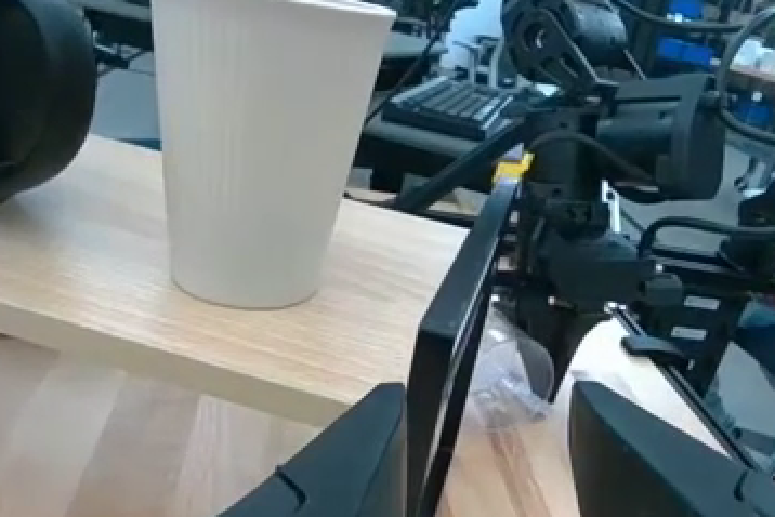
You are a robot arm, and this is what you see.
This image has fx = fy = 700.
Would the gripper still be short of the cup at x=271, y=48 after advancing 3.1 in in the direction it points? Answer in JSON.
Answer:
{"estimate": true}
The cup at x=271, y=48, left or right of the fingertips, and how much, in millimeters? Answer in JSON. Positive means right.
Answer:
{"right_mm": -56}
